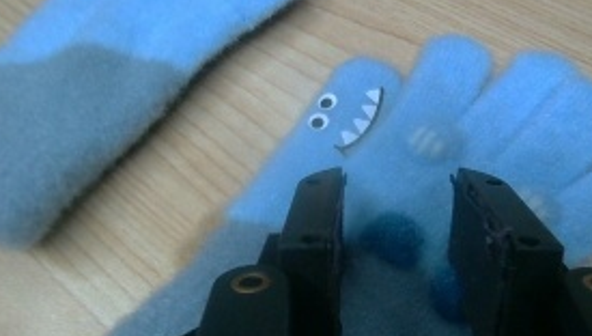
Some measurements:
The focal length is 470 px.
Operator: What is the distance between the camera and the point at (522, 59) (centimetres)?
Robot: The camera is 12.2 cm from the point at (522, 59).
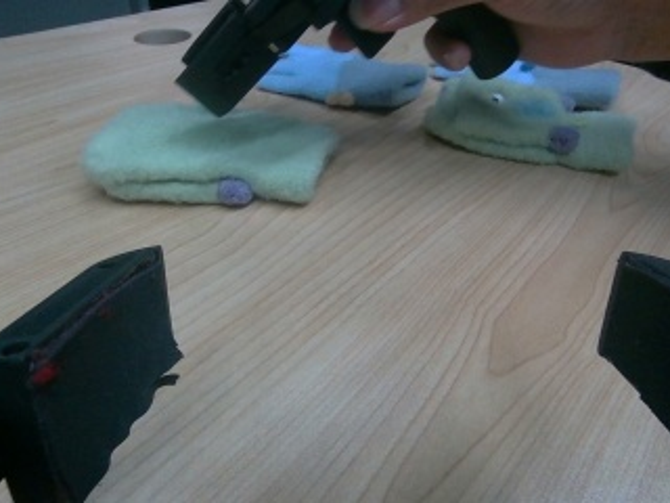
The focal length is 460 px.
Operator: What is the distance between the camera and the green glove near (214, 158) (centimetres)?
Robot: The camera is 21.1 cm from the green glove near (214, 158).
